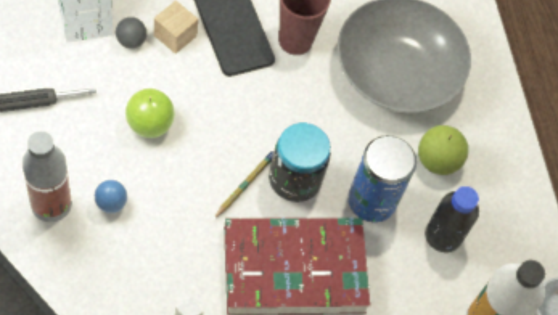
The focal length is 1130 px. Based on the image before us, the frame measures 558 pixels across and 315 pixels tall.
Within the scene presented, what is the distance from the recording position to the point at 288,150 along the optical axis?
4.543ft

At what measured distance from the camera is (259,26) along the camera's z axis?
1.571 meters

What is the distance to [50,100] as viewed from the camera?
1.471m

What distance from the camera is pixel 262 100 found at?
1526mm

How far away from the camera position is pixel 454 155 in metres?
1.456

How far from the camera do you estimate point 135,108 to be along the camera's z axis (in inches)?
56.56

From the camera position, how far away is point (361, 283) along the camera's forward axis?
1.386 meters

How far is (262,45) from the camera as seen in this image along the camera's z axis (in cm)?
155.7

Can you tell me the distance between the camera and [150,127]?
1439mm

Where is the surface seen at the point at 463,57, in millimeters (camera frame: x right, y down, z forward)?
(252, -137, 1552)
